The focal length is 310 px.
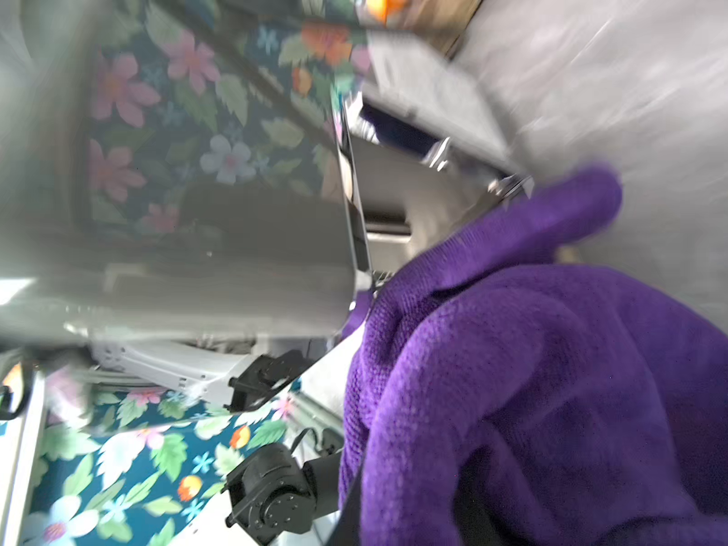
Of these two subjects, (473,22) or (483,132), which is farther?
(473,22)

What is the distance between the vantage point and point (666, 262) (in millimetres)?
160

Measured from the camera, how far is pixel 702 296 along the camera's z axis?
146 mm

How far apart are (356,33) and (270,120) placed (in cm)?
8.6

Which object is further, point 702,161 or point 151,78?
point 702,161

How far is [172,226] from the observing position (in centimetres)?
7.6

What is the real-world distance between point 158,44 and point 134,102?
0.070 feet

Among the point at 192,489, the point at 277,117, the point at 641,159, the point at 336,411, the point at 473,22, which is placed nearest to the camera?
the point at 277,117

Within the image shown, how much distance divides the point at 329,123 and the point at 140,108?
54mm

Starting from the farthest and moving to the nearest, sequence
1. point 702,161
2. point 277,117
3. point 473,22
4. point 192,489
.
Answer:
point 192,489
point 473,22
point 702,161
point 277,117

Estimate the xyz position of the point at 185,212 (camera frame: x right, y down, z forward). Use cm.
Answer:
(-4.2, -1.4, 7.9)

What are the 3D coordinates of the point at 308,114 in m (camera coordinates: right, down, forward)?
(-0.019, -0.052, 0.110)

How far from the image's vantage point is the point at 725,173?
0.462 ft

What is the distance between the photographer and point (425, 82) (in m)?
0.171

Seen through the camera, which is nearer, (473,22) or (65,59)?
(65,59)

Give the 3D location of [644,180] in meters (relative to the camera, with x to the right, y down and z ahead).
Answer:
(0.179, -0.055, 0.172)

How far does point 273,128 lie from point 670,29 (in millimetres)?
250

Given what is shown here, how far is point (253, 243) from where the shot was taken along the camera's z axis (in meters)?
0.083

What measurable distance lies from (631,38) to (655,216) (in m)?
0.119

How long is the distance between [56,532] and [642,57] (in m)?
0.957

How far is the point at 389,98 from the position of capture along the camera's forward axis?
0.145 metres

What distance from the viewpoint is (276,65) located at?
111 mm

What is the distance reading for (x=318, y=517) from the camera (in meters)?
0.397
